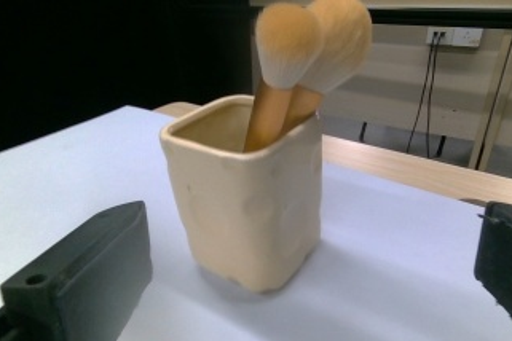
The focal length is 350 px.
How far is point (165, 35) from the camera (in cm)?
123.8
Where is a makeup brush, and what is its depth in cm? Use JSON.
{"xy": [287, 34], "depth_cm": 14.6}
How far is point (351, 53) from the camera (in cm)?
18.5
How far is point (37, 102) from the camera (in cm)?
100.1
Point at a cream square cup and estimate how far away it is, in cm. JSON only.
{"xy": [248, 195], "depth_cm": 18.4}
